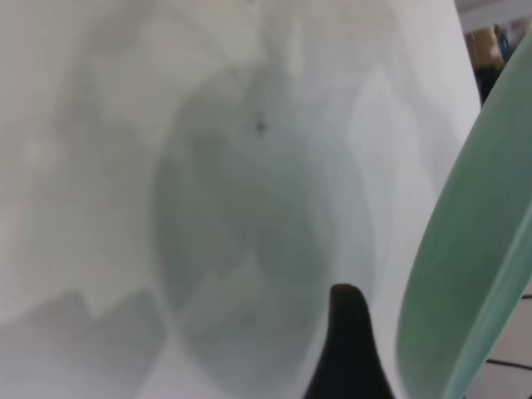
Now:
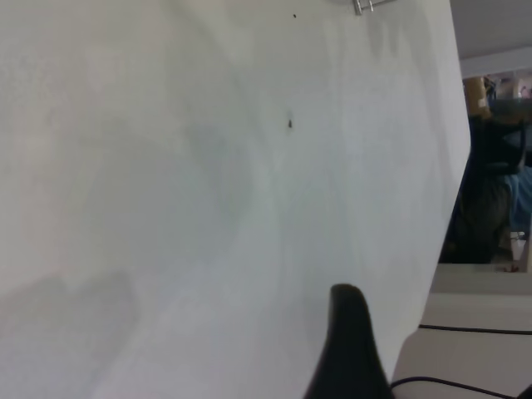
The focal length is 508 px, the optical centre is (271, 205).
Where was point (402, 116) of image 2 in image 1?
[399, 90]
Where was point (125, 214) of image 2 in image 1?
[53, 272]
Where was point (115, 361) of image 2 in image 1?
out of view
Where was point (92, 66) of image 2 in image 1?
out of view
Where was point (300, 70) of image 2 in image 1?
[268, 61]
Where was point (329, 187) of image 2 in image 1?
[318, 185]
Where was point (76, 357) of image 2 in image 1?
out of view
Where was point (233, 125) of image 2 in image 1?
[189, 140]
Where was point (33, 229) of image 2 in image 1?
out of view
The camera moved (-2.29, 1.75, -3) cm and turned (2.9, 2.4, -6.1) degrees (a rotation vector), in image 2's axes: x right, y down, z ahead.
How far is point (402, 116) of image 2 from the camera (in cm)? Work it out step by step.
Match in image 1: (399, 90)
Lens distortion: small
Corrected for the turn = (399, 90) rotated by (-2.9, -2.4, 6.1) degrees = (385, 131)
Shift in x = 385 - 402 = -17 px
Pixels from centre = 385 - 271 = 114 px
Depth = (focal length * move right - pixels from centre * move ahead) / shift = (508 * (-2.29) - 114 * (-3)) / (-17) = (-1163.32 - (-342)) / (-17) = -821.32 / (-17) = 48.3 cm
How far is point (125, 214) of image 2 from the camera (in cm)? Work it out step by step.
Match in image 1: (53, 272)
Lens distortion: small
Corrected for the turn = (53, 272) rotated by (-2.9, -2.4, 6.1) degrees = (18, 274)
Shift in x = 18 - 125 = -107 px
Pixels from centre = 18 - 271 = -253 px
Depth = (focal length * move right - pixels from centre * move ahead) / shift = (508 * (-2.29) - (-253) * (-3)) / (-107) = (-1163.32 - 759) / (-107) = -1922.32 / (-107) = 18.0 cm
